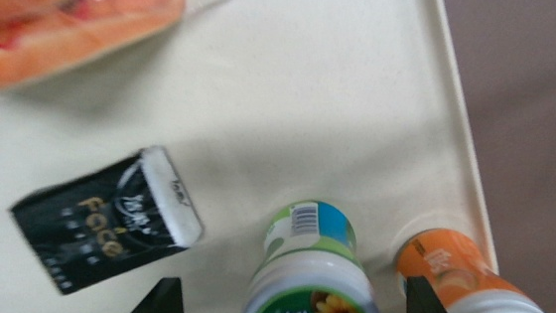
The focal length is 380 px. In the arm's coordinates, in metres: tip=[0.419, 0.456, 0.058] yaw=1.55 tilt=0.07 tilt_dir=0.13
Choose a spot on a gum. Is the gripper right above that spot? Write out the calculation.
Gum: at (310, 309)
Spot straight below the gripper: (298, 281)
Offset right in the image ≈ 0.005 m
Offset up in the image ≈ -0.002 m
Image right, in the arm's axes = (cos(yaw), sin(yaw)) = (cos(1.55), sin(1.55)) = (0.021, 1.000)
Image up, in the arm's axes = (-sin(yaw), cos(yaw)) = (-1.000, 0.021)
Move = offset right × image right + offset up × image up = 0.005 × (0.021, 1.000) + (-0.002) × (-1.000, 0.021) = (0.002, 0.005) m
Goal = tip + move = (0.419, 0.456) + (0.002, 0.005) = (0.421, 0.461) m
Distance to move = √(0.002² + 0.005²) = 0.005 m
Lined up (within 0.02 m)? 0.005 < 0.02, so yes
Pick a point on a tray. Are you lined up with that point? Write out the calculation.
Tray: at (338, 79)
Spot straight below the gripper: (298, 281)
Offset right in the image ≈ 0.019 m
Offset up in the image ≈ 0.078 m
Image right, in the arm's axes = (cos(yaw), sin(yaw)) = (cos(1.55), sin(1.55)) = (0.021, 1.000)
Image up, in the arm's axes = (-sin(yaw), cos(yaw)) = (-1.000, 0.021)
Move = offset right × image right + offset up × image up = 0.019 × (0.021, 1.000) + 0.078 × (-1.000, 0.021) = (-0.078, 0.021) m
Goal = tip + move = (0.419, 0.456) + (-0.078, 0.021) = (0.341, 0.477) m
Distance to move = √((-0.078)² + 0.021²) = 0.081 m
Lined up (within 0.02 m)? 0.081 ≥ 0.02, so no
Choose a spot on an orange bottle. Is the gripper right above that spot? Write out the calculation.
Orange bottle: at (467, 283)
Spot straight below the gripper: (298, 281)
Offset right in the image ≈ 0.075 m
Offset up in the image ≈ -0.012 m
Image right, in the arm's axes = (cos(yaw), sin(yaw)) = (cos(1.55), sin(1.55)) = (0.021, 1.000)
Image up, in the arm's axes = (-sin(yaw), cos(yaw)) = (-1.000, 0.021)
Move = offset right × image right + offset up × image up = 0.075 × (0.021, 1.000) + (-0.012) × (-1.000, 0.021) = (0.014, 0.075) m
Goal = tip + move = (0.419, 0.456) + (0.014, 0.075) = (0.433, 0.531) m
Distance to move = √(0.014² + 0.075²) = 0.076 m
Lined up (within 0.02 m)? 0.076 ≥ 0.02, so no
